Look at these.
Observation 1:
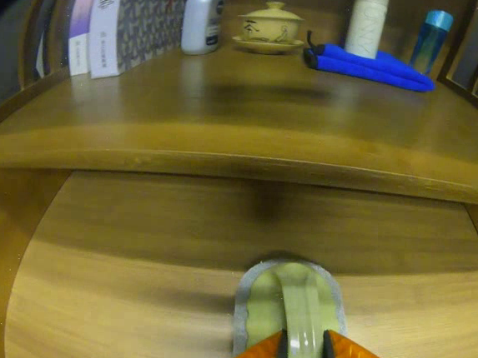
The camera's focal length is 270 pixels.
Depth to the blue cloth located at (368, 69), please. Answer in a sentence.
Relative to the camera, the blue cloth located at (368, 69) sits at a depth of 9.4 inches.

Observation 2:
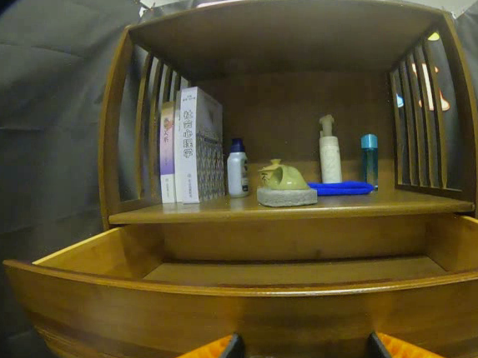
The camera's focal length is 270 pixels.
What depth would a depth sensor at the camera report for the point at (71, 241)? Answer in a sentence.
Measured from the camera, the point at (71, 241) is 33.6 inches away.

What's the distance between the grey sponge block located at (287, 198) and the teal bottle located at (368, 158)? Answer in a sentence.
The grey sponge block located at (287, 198) and the teal bottle located at (368, 158) sit about 11.7 inches from each other.

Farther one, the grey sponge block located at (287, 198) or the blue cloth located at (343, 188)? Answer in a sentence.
Out of the grey sponge block located at (287, 198) and the blue cloth located at (343, 188), the one further from the camera is the blue cloth.

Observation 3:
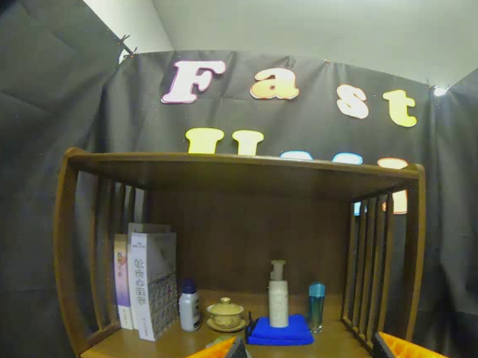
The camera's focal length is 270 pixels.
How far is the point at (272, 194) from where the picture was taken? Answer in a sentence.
Looking through the camera, the point at (272, 194) is about 25.6 inches away.

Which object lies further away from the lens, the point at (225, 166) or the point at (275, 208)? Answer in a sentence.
Between the point at (275, 208) and the point at (225, 166), the one that lies farther from the camera is the point at (275, 208).

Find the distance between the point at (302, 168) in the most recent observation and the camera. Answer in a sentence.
The range from the camera to the point at (302, 168) in the most recent observation is 14.2 inches.

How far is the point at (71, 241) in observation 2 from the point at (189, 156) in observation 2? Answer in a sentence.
The point at (71, 241) in observation 2 and the point at (189, 156) in observation 2 are 27.6 inches apart.

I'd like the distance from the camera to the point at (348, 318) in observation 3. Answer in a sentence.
The range from the camera to the point at (348, 318) in observation 3 is 21.2 inches.

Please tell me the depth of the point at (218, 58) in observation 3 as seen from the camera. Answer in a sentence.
The range from the camera to the point at (218, 58) in observation 3 is 53.4 inches.

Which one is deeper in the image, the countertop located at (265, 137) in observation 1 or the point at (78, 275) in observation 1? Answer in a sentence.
Between the point at (78, 275) in observation 1 and the countertop located at (265, 137) in observation 1, the more distant from the lens is the point at (78, 275) in observation 1.

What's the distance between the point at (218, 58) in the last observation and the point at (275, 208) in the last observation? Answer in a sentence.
Measured point to point, the point at (218, 58) in the last observation and the point at (275, 208) in the last observation are 43.6 inches apart.

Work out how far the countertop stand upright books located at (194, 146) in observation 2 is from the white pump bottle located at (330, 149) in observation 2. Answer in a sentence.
distance from the countertop stand upright books located at (194, 146) in observation 2 to the white pump bottle located at (330, 149) in observation 2 is roughly 11.1 inches

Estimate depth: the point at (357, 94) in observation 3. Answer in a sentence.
The distance from the camera to the point at (357, 94) in observation 3 is 50.6 inches.

